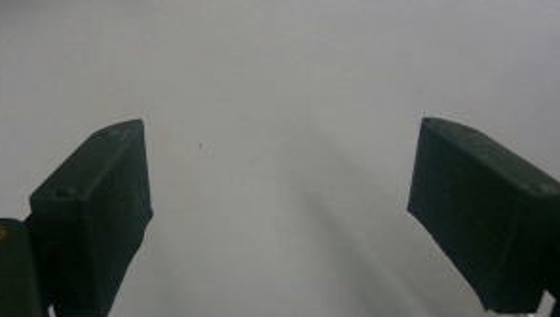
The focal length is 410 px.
how far between the spot at (467,74) and the spot at (553,253)
[centimetres] 12.6 cm
distance camera the spot at (319,198)
[centimetres] 17.1 cm
How far is the spot at (519,223) from where the picture was taken? [centimetres] 7.4 cm
How far back from the lens is the spot at (319,247)? [centimetres] 16.1 cm
I need to know which of the spot at (128,78) and the spot at (467,74) is farther from the camera. the spot at (128,78)
Please report the distance between the lens and the spot at (553,253). [centimetres] 7.4 cm
From where this photo was taken, how far away is the spot at (112,234)? [centimetres] 8.0 cm
